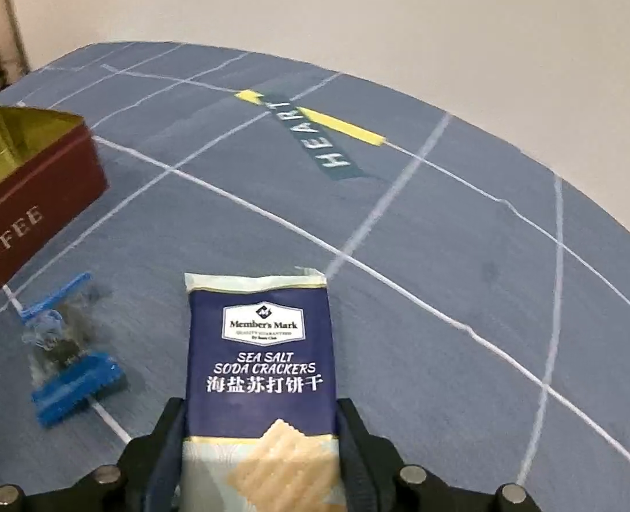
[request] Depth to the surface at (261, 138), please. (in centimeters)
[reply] 24.5
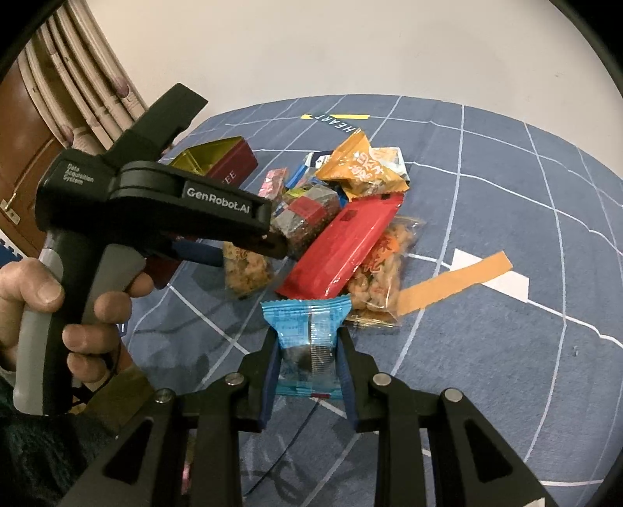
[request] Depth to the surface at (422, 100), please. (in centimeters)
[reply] 32.6
